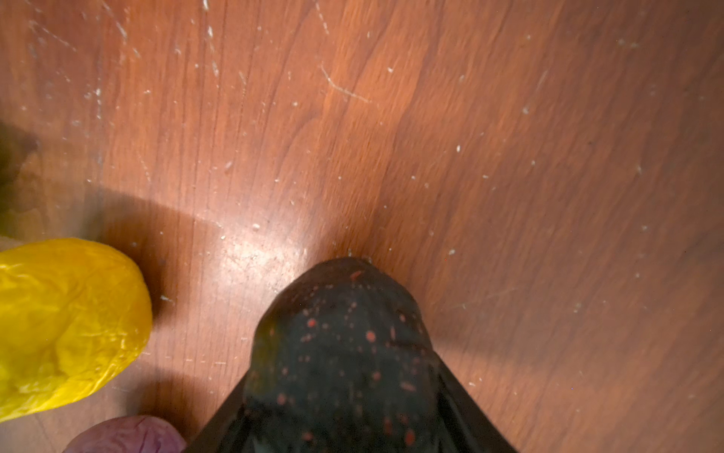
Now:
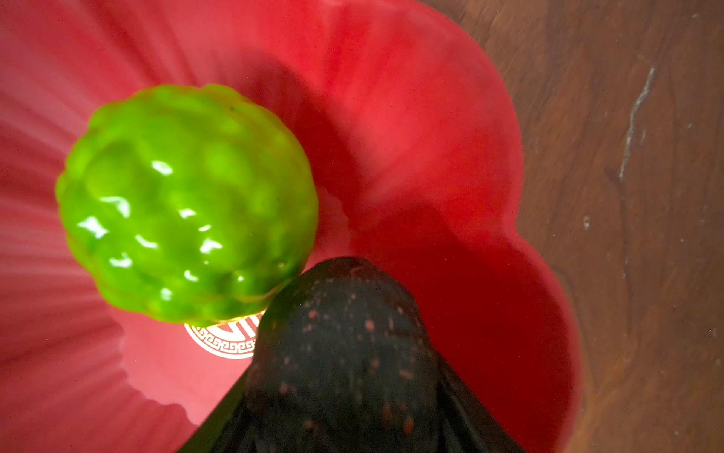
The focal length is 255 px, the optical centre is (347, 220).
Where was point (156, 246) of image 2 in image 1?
out of view
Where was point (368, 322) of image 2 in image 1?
moved
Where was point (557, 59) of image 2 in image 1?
out of view
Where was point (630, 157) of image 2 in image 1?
out of view
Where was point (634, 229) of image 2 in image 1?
out of view
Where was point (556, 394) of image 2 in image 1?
out of view
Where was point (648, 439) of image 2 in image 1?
out of view
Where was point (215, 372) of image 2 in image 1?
out of view
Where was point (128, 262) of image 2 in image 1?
out of view
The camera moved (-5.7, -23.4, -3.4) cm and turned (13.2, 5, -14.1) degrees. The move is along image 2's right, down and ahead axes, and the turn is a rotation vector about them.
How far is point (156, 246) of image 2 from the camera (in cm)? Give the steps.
In image 1: out of view, so can't triangulate
Estimated depth ≈ 6.5 cm
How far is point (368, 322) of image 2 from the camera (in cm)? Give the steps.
In image 1: it moved, so can't triangulate
Estimated depth ≈ 6.6 cm
